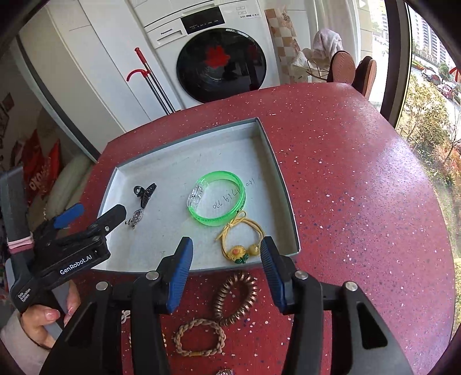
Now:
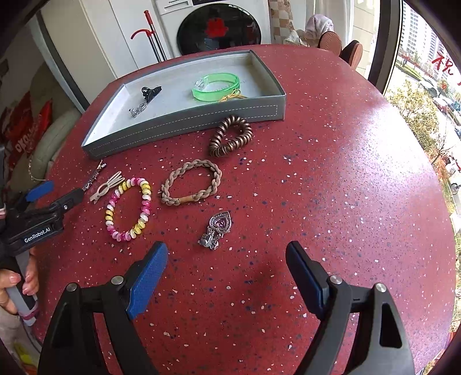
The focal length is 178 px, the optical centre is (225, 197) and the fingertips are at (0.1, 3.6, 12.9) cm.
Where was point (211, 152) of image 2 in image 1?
[215, 318]
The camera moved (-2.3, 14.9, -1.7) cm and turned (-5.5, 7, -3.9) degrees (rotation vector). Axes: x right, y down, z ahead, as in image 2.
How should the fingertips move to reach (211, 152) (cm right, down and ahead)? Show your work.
Match in image 1: (215, 318)
Lens distortion: too large to triangulate
Depth ≈ 16.9 cm
Right of the camera = (x - centre x) * depth / focal length = (211 - 225) * 16.9 / 178 = -1.3 cm
Down from the camera = (y - centre y) * depth / focal length = (152 - 197) * 16.9 / 178 = -4.3 cm
From the fingertips = (right, down, depth) - fingertips = (-1.3, -4.3, 16.9) - (0.1, 3.6, 12.9) = (-1.4, -7.9, 4.0) cm
Between the fingers? no
